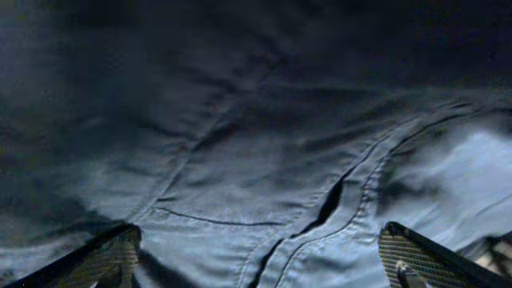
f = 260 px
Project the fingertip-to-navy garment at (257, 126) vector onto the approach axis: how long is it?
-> 13 mm
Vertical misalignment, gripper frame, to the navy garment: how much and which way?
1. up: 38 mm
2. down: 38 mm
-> 1
